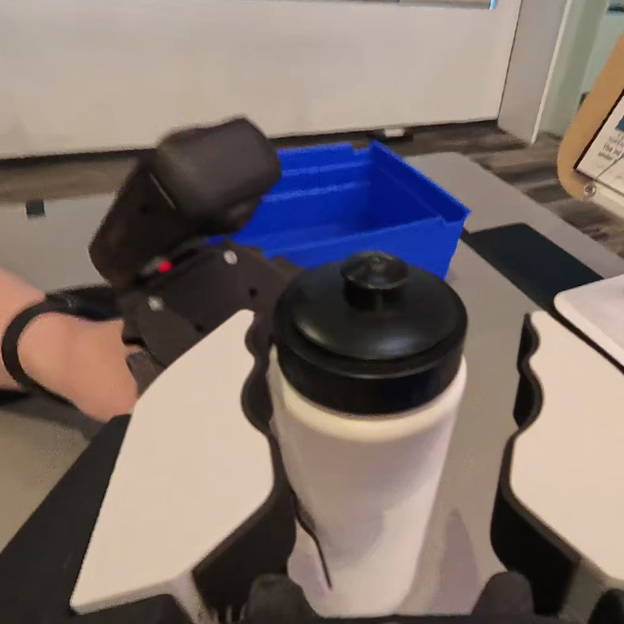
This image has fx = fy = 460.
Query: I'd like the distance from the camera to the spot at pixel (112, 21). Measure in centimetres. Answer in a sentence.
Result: Seen from the camera, the spot at pixel (112, 21) lies at a depth of 246.6 cm.
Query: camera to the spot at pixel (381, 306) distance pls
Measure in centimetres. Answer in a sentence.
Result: The camera is separated from the spot at pixel (381, 306) by 13.8 cm.
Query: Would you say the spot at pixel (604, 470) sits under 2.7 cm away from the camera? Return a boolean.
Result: false
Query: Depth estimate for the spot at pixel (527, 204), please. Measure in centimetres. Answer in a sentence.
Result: The range from the camera to the spot at pixel (527, 204) is 66.4 cm.
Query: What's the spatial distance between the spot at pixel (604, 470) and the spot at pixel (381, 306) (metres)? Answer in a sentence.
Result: As the crow flies, the spot at pixel (604, 470) to the spot at pixel (381, 306) is 0.080 m.
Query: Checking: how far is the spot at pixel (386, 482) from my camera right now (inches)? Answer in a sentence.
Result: The estimated depth of the spot at pixel (386, 482) from the camera is 6.0 in.
